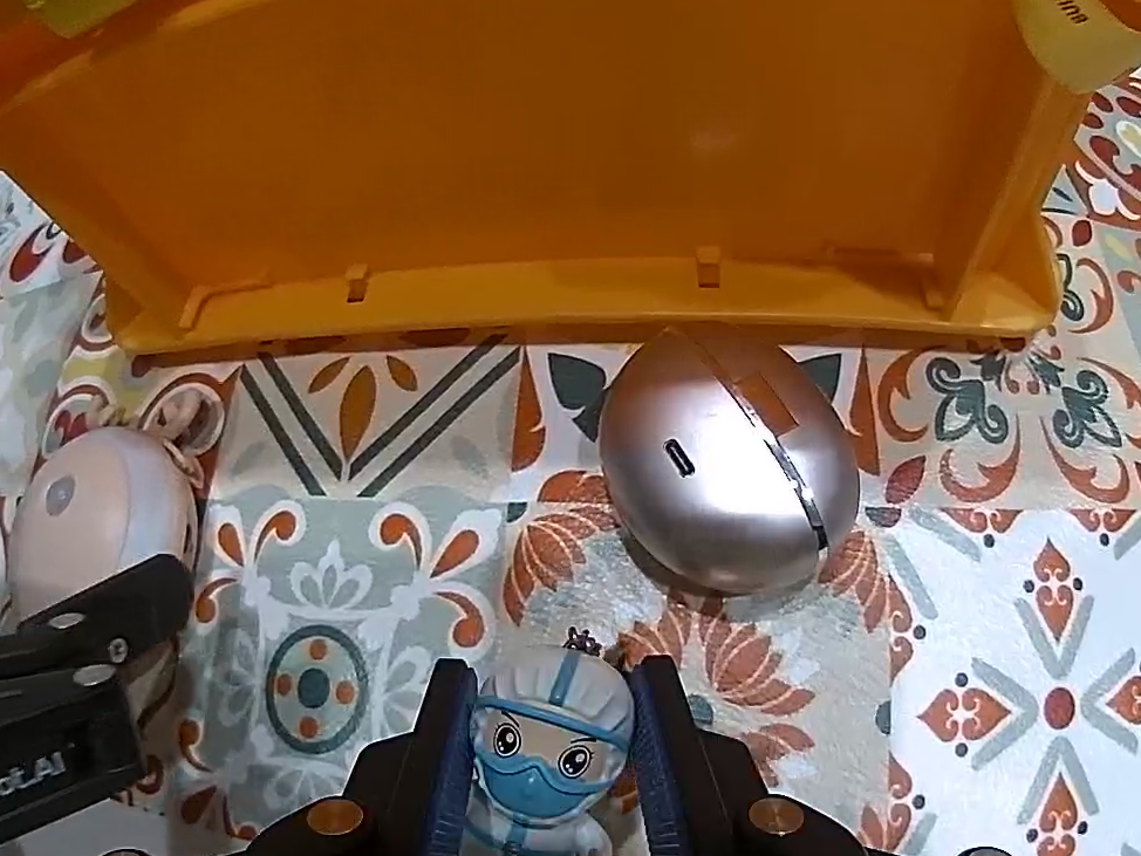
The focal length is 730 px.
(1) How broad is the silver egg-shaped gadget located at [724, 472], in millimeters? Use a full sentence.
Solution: The silver egg-shaped gadget located at [724, 472] is roughly 60 mm across.
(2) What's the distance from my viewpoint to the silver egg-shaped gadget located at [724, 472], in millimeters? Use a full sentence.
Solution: In this image, the depth of the silver egg-shaped gadget located at [724, 472] is roughly 141 mm.
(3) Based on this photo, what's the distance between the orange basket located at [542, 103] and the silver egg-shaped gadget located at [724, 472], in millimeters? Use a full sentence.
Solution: A straight line from the orange basket located at [542, 103] to the silver egg-shaped gadget located at [724, 472] would be 82 mm long.
